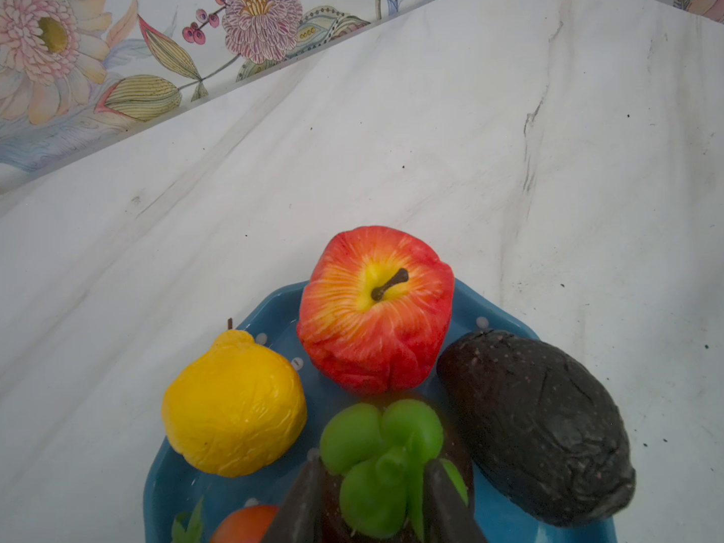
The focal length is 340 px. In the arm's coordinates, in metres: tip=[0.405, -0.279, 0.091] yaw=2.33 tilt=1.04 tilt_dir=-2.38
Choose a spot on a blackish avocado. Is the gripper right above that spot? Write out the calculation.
Blackish avocado: pixel (540, 423)
Going straight down, the gripper lands at: (373, 481)
Gap right in the picture ≈ 0.058 m
Gap up in the picture ≈ 0.017 m
Picture right, in the arm's axes = (cos(yaw), sin(yaw)) = (cos(2.33), sin(2.33)) = (-0.688, 0.725)
Picture up, in the arm's axes = (-sin(yaw), cos(yaw)) = (-0.725, -0.688)
Move = gap right * picture right + gap up * picture up = 0.058 * (-0.688, 0.725) + 0.017 * (-0.725, -0.688) = (-0.052, 0.030) m
Target = tip + move = (0.405, -0.279) + (-0.052, 0.030) = (0.353, -0.249) m
Length of the move = sqrt((-0.052)^2 + 0.030^2) = 0.060 m
Lined up (within 0.02 m)? 0.060 >= 0.02, so no
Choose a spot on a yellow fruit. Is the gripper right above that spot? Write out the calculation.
Yellow fruit: pixel (234, 404)
Going straight down, the gripper lands at: (373, 481)
Gap right in the picture ≈ -0.050 m
Gap up in the picture ≈ 0.024 m
Picture right, in the arm's axes = (cos(yaw), sin(yaw)) = (cos(2.33), sin(2.33)) = (-0.688, 0.725)
Picture up, in the arm's axes = (-sin(yaw), cos(yaw)) = (-0.725, -0.688)
Move = gap right * picture right + gap up * picture up = -0.050 * (-0.688, 0.725) + 0.024 * (-0.725, -0.688) = (0.017, -0.053) m
Target = tip + move = (0.405, -0.279) + (0.017, -0.053) = (0.422, -0.332) m
Length of the move = sqrt(0.017^2 + (-0.053)^2) = 0.056 m
Lined up (within 0.02 m)? 0.056 >= 0.02, so no
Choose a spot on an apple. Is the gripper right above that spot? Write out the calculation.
Apple: pixel (375, 305)
Going straight down, the gripper lands at: (373, 481)
Gap right in the picture ≈ 0.001 m
Gap up in the picture ≈ 0.054 m
Picture right, in the arm's axes = (cos(yaw), sin(yaw)) = (cos(2.33), sin(2.33)) = (-0.688, 0.725)
Picture up, in the arm's axes = (-sin(yaw), cos(yaw)) = (-0.725, -0.688)
Move = gap right * picture right + gap up * picture up = 0.001 * (-0.688, 0.725) + 0.054 * (-0.725, -0.688) = (-0.040, -0.036) m
Target = tip + move = (0.405, -0.279) + (-0.040, -0.036) = (0.365, -0.315) m
Length of the move = sqrt((-0.040)^2 + (-0.036)^2) = 0.054 m
Lined up (within 0.02 m)? 0.054 >= 0.02, so no
